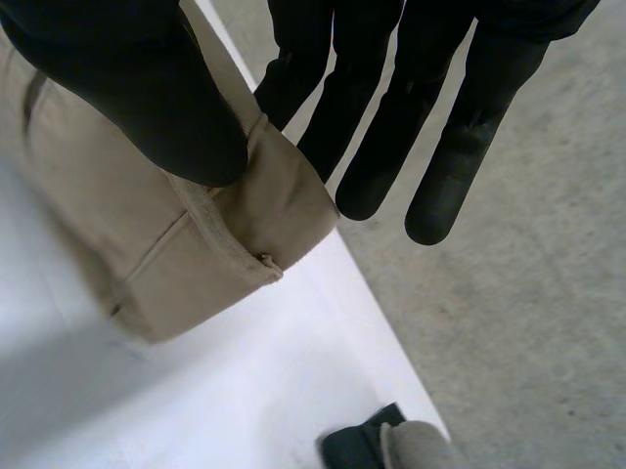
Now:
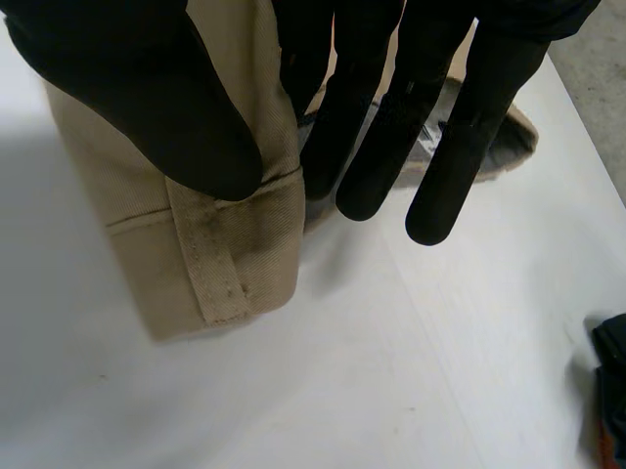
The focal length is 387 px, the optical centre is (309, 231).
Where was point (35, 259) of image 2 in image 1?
out of view
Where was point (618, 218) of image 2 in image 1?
[376, 334]
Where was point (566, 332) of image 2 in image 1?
[294, 456]
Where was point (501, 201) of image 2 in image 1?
[243, 361]
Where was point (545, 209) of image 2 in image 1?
[292, 353]
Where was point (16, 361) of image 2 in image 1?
out of view
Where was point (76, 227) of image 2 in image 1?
out of view
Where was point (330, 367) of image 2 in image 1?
out of view
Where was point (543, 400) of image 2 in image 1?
out of view
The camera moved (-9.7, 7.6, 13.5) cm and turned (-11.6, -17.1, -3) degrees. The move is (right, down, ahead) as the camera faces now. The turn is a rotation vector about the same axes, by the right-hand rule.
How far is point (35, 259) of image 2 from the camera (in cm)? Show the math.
In image 1: out of view, so can't triangulate
Depth ≈ 11.7 cm
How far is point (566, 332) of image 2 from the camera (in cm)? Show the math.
In image 1: (294, 456)
Lens distortion: small
With the camera's turn undone = (294, 456) rotated by (11.6, 17.1, 3) degrees = (399, 367)
Disparity in x = 399 − 566 = -167 px
Pixels from centre = 399 − 309 = 90 px
Depth = (focal length × move right − pixels from centre × move ahead) / disparity = (387 × (-9.7) − 90 × 13.5) / (-167) = (-3753.9 − 1215) / (-167) = -4968.9 / (-167) = 29.8 cm
